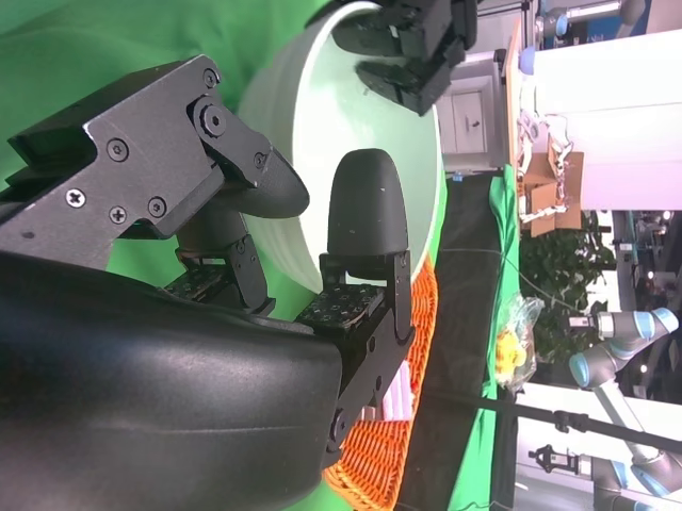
Question: Is the spot at pixel <546, 316> less than 2000 mm from the camera? (yes/no)
Answer: yes

Question: What distance separates the spot at pixel <639, 232> from the camera? Tell me briefly.
Answer: Estimated at 5059 mm.

Question: Who is nearer to the camera, the spot at pixel <388, 108> or the spot at pixel <606, 466>? Tell me briefly.
Answer: The spot at pixel <388, 108> is nearer the lens.

Question: How far is the spot at pixel <618, 470> from where the picture was taken? Tell me briefly.
Answer: 1203 mm from the camera.

Question: Estimate the camera's range to the spot at pixel <245, 193>. Tell me briefly.
Answer: Its depth is about 146 mm.

Question: the depth at the spot at pixel <398, 78>? Tell me briefly.
Answer: I'd estimate 305 mm.

